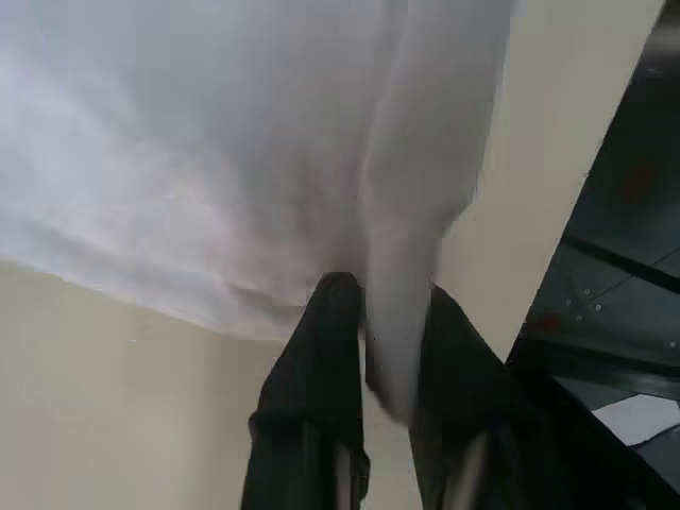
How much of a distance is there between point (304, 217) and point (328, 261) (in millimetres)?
10

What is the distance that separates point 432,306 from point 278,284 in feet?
0.13

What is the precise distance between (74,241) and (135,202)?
2.0 centimetres

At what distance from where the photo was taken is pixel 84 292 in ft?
0.34

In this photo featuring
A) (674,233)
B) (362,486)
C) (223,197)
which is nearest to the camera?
(362,486)

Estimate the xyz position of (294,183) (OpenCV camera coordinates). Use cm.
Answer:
(-0.9, -1.5, 8.2)

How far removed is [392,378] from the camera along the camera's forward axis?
6.7 centimetres

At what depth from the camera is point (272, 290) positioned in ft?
0.31

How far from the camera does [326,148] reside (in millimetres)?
79

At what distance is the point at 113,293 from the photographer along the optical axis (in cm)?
10.3

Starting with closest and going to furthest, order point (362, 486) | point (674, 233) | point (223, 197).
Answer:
point (362, 486), point (223, 197), point (674, 233)

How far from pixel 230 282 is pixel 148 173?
29mm

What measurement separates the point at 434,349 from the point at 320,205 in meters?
0.04

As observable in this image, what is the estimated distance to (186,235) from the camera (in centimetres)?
9.3

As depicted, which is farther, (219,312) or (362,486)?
(219,312)

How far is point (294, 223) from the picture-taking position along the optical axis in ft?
0.28

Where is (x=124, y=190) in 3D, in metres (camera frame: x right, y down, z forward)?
(-0.046, -0.015, 0.090)

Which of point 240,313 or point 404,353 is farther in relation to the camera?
point 240,313

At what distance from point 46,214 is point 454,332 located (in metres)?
0.09

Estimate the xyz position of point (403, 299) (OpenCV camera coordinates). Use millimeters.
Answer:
(11, 7, 69)

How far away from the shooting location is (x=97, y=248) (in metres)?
0.10

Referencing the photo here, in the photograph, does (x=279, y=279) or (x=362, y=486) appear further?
(x=279, y=279)

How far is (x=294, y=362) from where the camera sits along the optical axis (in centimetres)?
6.3
